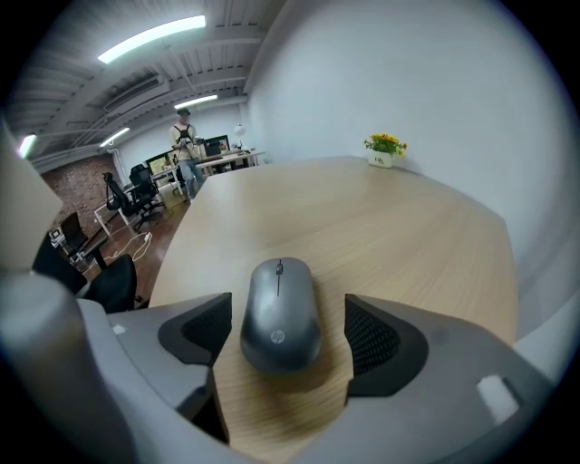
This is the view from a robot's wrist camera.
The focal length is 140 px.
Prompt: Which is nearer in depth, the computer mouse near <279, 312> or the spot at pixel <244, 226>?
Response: the computer mouse near <279, 312>

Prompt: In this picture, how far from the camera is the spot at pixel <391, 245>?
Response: 17.1 centimetres

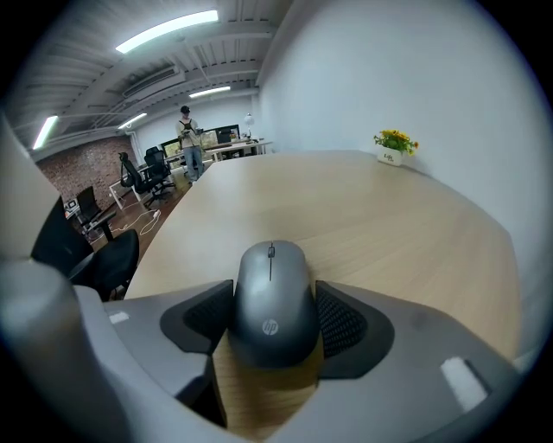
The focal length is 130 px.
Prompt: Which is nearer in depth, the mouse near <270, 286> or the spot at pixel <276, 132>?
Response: the mouse near <270, 286>

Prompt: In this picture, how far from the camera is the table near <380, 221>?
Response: 17.2 centimetres

